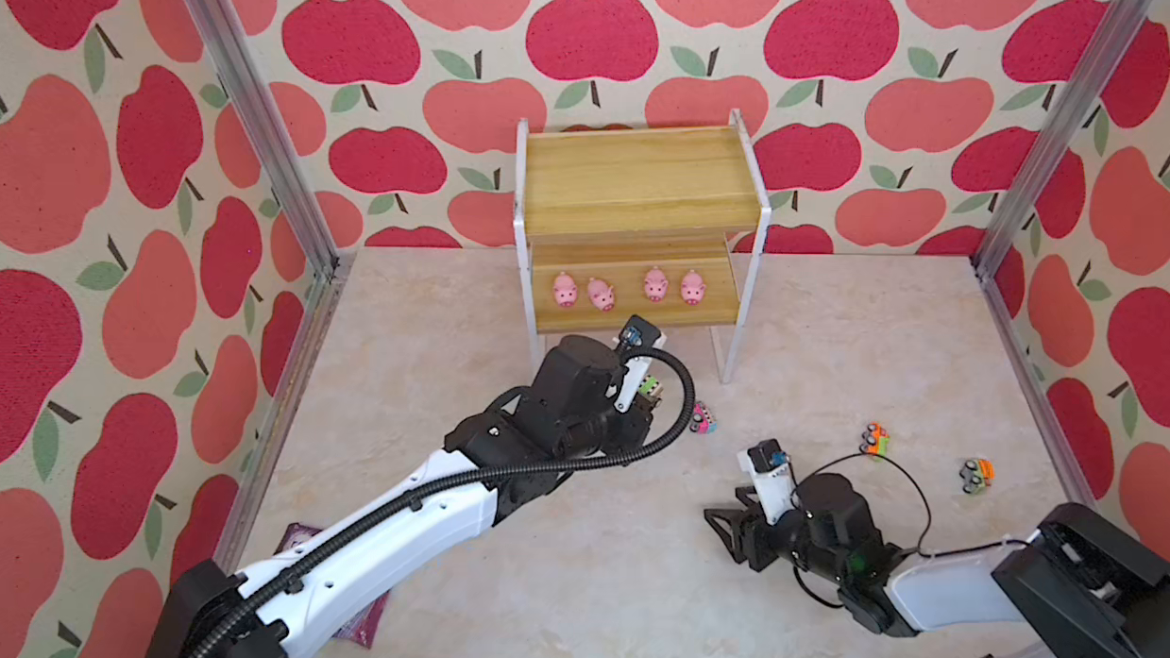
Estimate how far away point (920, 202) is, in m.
1.19
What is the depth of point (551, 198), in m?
0.83
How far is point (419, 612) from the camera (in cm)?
85.3
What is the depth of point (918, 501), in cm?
76.6
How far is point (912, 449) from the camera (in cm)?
99.2
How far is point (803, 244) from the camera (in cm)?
125.0
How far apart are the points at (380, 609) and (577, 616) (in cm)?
24.2
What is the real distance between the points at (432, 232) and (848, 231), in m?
0.74
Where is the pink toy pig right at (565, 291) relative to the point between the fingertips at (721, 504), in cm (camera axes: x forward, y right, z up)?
3.6, -20.9, 28.2
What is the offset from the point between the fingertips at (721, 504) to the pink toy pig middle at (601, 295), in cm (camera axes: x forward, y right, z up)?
2.9, -15.8, 27.5
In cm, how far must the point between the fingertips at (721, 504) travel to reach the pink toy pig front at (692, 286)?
29.4
